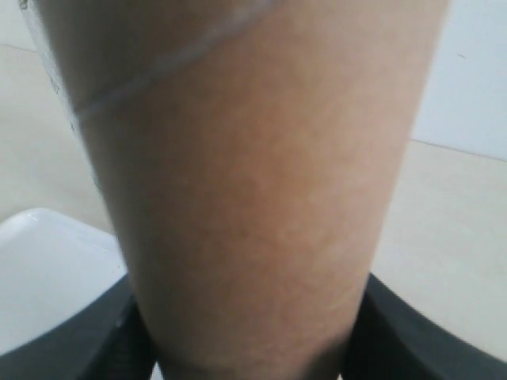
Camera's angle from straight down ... 51 deg
